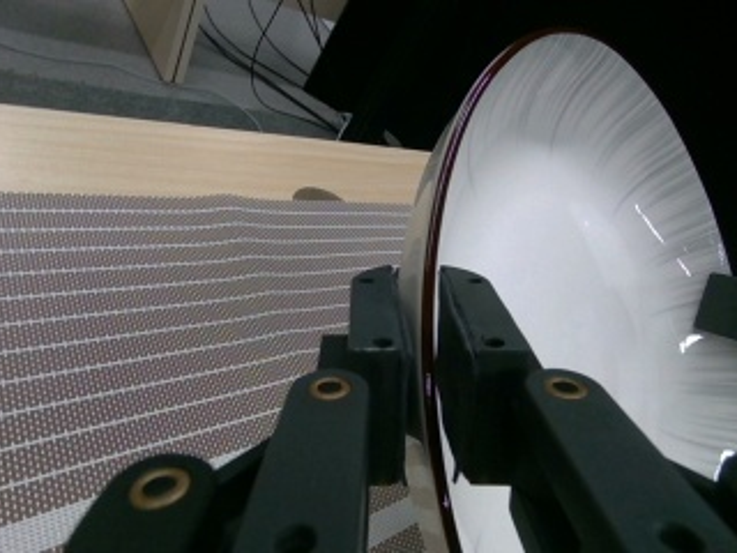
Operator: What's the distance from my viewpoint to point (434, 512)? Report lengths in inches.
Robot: about 3.2 inches
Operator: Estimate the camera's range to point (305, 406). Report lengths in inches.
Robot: about 2.6 inches
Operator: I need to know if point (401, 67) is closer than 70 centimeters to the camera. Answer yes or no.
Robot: no
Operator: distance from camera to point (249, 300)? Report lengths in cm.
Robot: about 26.4 centimeters
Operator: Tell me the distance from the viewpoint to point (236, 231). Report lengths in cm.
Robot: about 29.3 centimeters
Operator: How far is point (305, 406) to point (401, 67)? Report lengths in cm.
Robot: about 147.7 centimeters
